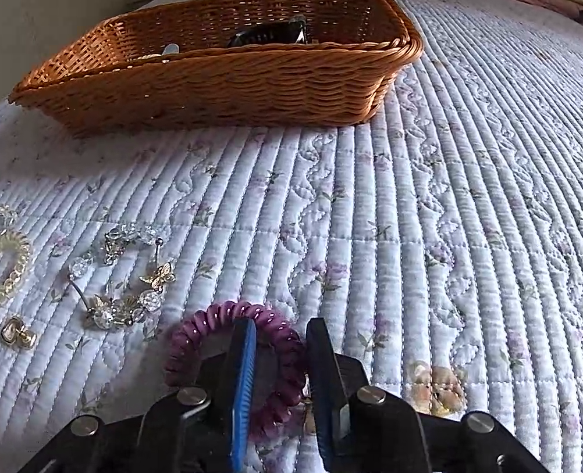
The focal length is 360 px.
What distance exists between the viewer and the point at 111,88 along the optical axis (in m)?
0.18

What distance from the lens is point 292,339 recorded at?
0.398ft

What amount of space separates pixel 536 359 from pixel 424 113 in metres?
0.18

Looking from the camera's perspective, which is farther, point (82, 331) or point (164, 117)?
point (164, 117)

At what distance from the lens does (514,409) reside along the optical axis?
0.10 metres

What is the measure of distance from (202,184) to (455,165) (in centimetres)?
14.4

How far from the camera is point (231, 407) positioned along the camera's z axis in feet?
0.25

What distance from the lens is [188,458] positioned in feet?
0.20

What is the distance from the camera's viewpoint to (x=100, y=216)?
180 millimetres

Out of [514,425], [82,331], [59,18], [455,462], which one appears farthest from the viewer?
[59,18]

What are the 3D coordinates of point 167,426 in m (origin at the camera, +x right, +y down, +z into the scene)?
(-0.026, 0.041, 0.066)

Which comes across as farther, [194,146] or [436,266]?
[194,146]

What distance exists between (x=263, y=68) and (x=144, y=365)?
0.15 metres

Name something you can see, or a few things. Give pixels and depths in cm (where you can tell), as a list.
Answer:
- purple spiral hair tie [223,321]
- gold ring [17,334]
- small beige charm [438,386]: 11.1 cm
- wicker basket [223,81]: 18.3 cm

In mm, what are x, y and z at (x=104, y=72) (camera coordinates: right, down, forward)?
(-107, -95, 170)

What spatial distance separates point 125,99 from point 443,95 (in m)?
0.23

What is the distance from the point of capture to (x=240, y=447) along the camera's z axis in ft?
0.23

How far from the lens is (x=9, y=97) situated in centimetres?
18.8
